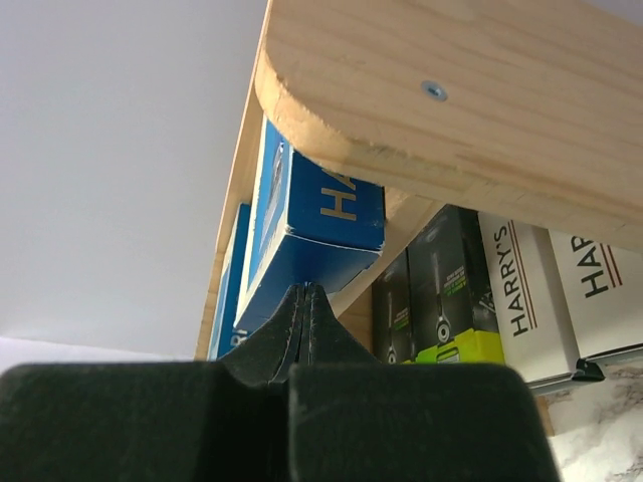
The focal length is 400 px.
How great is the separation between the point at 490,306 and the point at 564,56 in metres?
0.203

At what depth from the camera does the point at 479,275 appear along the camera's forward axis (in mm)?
345

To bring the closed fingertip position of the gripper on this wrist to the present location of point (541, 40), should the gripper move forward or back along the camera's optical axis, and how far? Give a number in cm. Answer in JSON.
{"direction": "forward", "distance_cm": 4.4}

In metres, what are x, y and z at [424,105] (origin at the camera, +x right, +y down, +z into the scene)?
(0.032, -0.044, 0.125)

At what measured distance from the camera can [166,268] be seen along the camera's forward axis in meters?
0.719

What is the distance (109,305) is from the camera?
81.3 cm

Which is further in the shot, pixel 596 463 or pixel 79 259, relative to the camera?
pixel 79 259

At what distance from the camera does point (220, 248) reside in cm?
49.7

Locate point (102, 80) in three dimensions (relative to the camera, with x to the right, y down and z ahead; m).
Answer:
(-0.242, -0.178, 0.427)

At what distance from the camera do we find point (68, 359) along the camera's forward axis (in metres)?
0.932

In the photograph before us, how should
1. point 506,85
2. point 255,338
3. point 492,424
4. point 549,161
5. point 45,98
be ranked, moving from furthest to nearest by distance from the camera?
point 45,98
point 506,85
point 549,161
point 255,338
point 492,424

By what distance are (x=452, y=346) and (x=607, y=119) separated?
0.758 ft

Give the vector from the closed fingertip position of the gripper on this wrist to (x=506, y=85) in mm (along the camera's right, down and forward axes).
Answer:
(77, -81, 4)

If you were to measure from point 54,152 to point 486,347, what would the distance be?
0.556 metres

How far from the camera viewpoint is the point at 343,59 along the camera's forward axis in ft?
0.408

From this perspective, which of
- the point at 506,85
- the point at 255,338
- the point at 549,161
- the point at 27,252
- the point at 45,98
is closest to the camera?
the point at 255,338

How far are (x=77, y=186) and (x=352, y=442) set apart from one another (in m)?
0.641

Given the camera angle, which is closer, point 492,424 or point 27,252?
point 492,424

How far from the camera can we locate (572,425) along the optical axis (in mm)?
504

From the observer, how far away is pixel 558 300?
0.894 ft

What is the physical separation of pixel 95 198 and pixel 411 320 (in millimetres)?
481

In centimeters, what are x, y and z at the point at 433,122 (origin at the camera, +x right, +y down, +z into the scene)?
(3.4, -3.8, 12.2)

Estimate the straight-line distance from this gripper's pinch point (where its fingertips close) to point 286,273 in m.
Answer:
0.012

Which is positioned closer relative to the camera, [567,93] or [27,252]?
[567,93]

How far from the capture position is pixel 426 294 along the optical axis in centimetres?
40.3

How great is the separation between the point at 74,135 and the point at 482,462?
57.9 cm

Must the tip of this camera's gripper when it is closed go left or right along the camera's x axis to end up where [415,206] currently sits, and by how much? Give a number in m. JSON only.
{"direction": "right", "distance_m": 0.036}
